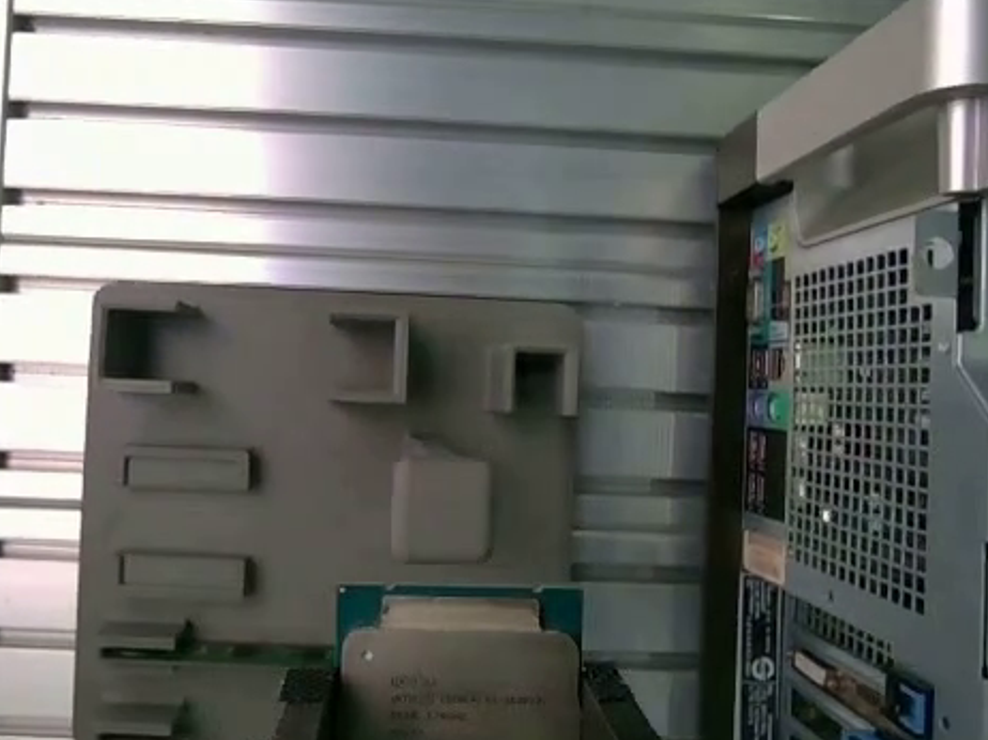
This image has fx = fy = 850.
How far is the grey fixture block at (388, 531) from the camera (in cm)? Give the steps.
True size ≈ 21.5 cm
Endpoints: (84, 515), (566, 541)
Size in the image = √((566 − 84)² + (541 − 515)²) = 483 px
Distance = focal length × true size / size in the image = 850 × 21.5 / 483 = 37.8 cm
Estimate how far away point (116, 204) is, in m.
0.386
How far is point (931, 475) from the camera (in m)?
0.244
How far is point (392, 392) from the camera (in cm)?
34.1
